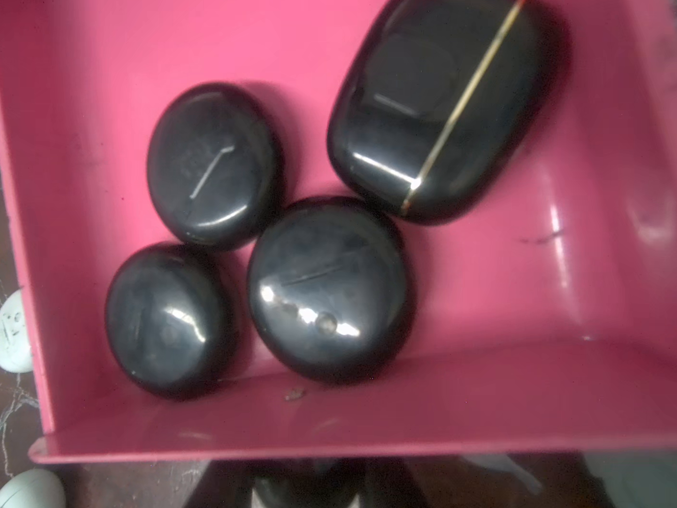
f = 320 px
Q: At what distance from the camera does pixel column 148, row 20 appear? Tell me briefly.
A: The camera is 116 mm from pixel column 148, row 20.
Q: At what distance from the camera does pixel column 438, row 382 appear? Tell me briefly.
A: The camera is 86 mm from pixel column 438, row 382.
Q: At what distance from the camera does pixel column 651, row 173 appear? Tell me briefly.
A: The camera is 67 mm from pixel column 651, row 173.
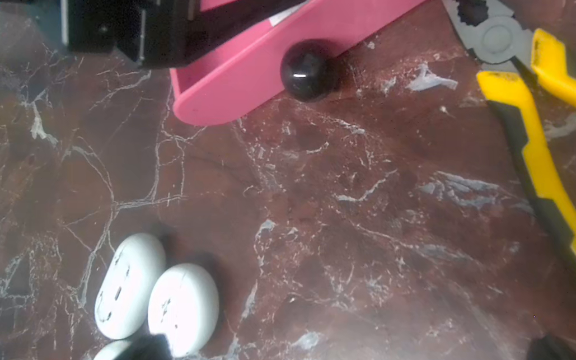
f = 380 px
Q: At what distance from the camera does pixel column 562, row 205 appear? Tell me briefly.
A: The camera is 129 mm from pixel column 562, row 205.
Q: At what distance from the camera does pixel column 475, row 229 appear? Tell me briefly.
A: The camera is 162 mm from pixel column 475, row 229.
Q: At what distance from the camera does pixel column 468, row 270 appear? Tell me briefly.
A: The camera is 163 mm from pixel column 468, row 270.
